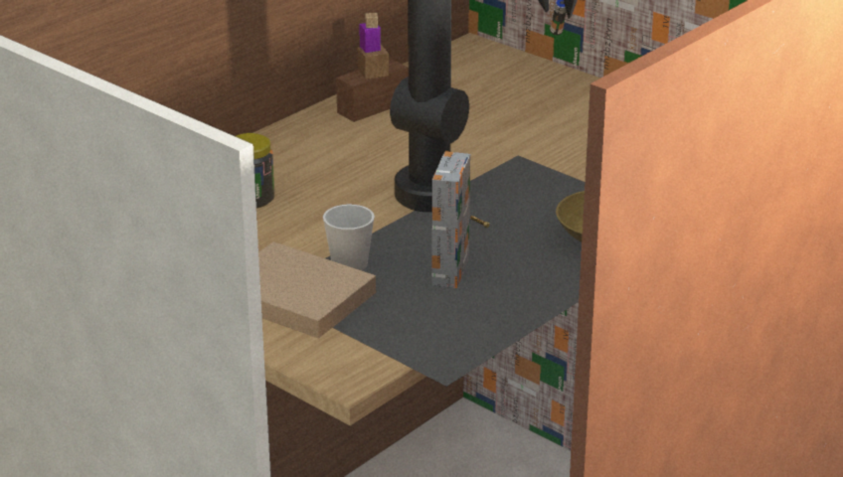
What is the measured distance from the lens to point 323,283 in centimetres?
245.2

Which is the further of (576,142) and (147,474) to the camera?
(576,142)

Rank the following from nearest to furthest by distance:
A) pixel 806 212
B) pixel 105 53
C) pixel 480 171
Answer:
1. pixel 806 212
2. pixel 105 53
3. pixel 480 171

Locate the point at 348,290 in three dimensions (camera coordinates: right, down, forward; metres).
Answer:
(-0.101, 0.072, 2.436)

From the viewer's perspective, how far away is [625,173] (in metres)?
1.824

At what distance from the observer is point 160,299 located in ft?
6.981

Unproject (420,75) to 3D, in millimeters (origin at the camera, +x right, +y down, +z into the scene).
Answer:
(-2, -241, 2599)

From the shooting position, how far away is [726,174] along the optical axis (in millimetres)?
1995

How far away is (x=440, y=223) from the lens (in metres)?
2.449

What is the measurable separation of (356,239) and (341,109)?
529mm

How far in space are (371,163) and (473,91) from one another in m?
0.320

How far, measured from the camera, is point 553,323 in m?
3.435

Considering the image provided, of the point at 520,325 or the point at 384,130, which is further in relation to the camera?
the point at 384,130

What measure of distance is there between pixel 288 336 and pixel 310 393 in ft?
0.414

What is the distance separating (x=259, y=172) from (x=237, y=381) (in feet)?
2.110

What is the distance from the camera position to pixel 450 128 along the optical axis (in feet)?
8.650

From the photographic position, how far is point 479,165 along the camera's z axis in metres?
2.825
